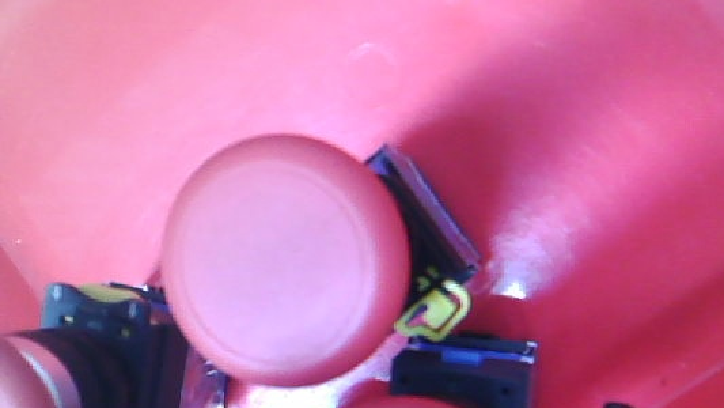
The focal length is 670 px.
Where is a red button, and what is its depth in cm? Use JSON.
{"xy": [288, 253], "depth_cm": 9.8}
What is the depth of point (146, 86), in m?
0.181
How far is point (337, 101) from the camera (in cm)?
17.2
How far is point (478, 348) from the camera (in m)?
0.139
